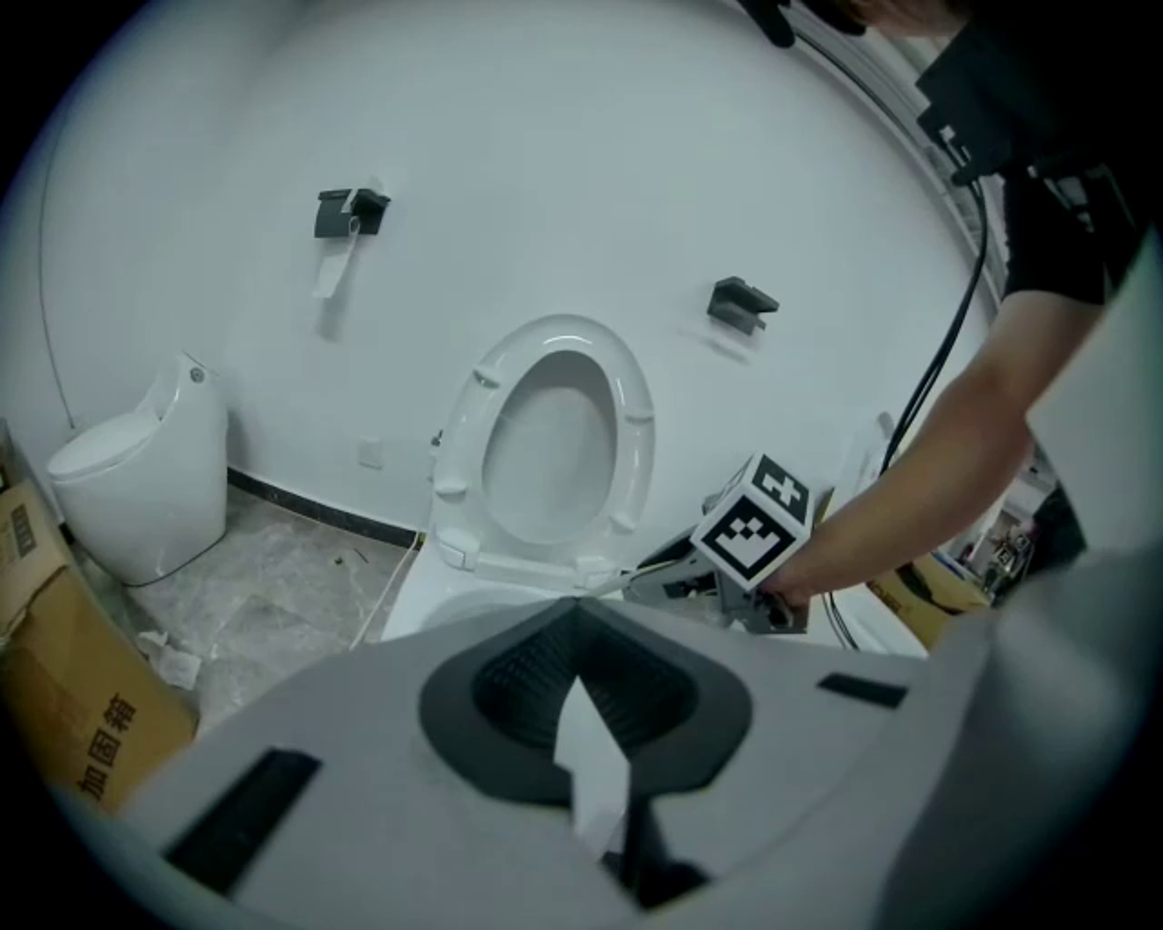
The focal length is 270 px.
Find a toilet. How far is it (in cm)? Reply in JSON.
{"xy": [542, 469], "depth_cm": 49.2}
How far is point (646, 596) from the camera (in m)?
0.291
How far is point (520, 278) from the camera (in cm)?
63.2
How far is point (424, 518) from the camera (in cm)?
86.2
